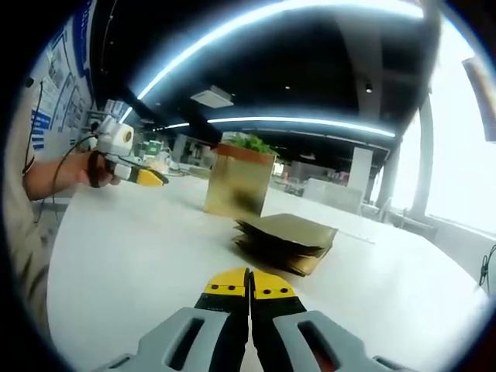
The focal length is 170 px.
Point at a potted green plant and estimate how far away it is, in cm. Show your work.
Pixel: (242, 170)
Edges: (212, 169), (268, 182)
Size in pixels = sqrt((268 - 212)**2 + (182 - 169)**2) = 57 px
True size ~ 12.3 cm
Distance = focal length * true size / size in pixels = 170 * 12.3 / 57 = 36.7 cm
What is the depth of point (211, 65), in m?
2.56
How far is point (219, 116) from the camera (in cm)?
503.5
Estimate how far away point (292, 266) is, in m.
0.18
